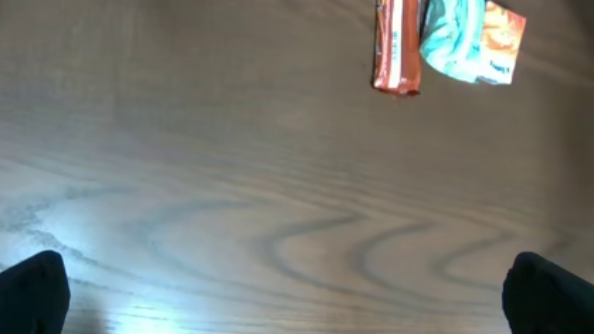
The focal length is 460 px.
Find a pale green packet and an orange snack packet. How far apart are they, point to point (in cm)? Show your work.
Pale green packet: pixel (454, 21), depth ≈ 44.8 cm
Orange snack packet: pixel (397, 60), depth ≈ 44.6 cm
Gap in the image plane ≈ 6.7 cm
Depth gap = 44.8 - 44.6 = 0.2 cm
Straight-line distance = sqrt(gap in the image plane^2 + depth gap^2) = sqrt(6.7^2 + 0.2^2) = 6.7 cm
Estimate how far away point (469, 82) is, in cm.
49.1
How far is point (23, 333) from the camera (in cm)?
8.5
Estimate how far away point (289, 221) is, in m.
0.428
